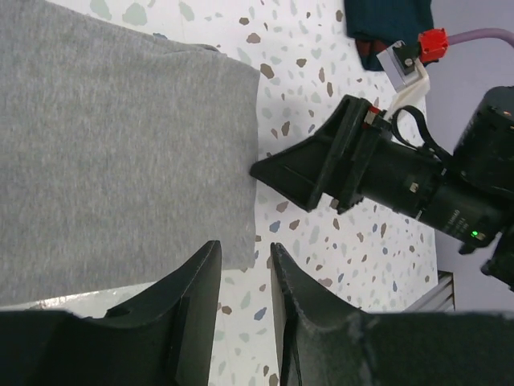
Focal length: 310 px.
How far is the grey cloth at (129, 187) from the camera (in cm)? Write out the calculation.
True size ≈ 21.9 cm
Edges: (129, 30), (129, 284)
Apparent size = 284 - 30 = 254 px
Distance from the camera = focal length × true size / apparent size = 310 × 21.9 / 254 = 26.7 cm
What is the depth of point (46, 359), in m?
0.032
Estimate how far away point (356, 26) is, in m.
0.446
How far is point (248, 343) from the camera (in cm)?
35.3
